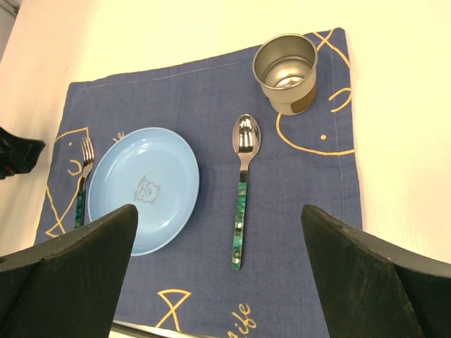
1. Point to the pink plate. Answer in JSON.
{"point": null}
2. Where in the image can you see a plate? Answer in JSON.
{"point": [144, 191]}
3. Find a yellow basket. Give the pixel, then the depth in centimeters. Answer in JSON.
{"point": null, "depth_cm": null}
